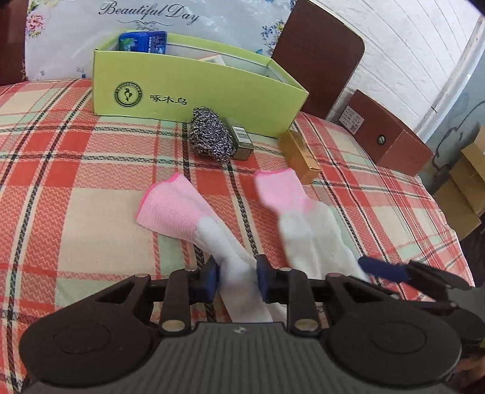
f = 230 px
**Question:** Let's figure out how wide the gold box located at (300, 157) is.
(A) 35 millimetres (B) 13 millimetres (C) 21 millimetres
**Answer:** (A) 35 millimetres

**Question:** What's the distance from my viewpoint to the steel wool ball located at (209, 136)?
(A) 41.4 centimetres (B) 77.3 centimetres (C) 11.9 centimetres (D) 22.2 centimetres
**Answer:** (D) 22.2 centimetres

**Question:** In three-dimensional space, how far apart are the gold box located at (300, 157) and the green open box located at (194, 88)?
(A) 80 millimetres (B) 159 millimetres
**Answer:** (B) 159 millimetres

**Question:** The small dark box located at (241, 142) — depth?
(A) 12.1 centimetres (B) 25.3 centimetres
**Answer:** (B) 25.3 centimetres

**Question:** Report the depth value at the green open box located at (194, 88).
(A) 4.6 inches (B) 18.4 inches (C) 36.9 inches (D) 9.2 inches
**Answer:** (D) 9.2 inches

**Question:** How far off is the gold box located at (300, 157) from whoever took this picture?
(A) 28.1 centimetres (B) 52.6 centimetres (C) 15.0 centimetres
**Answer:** (A) 28.1 centimetres

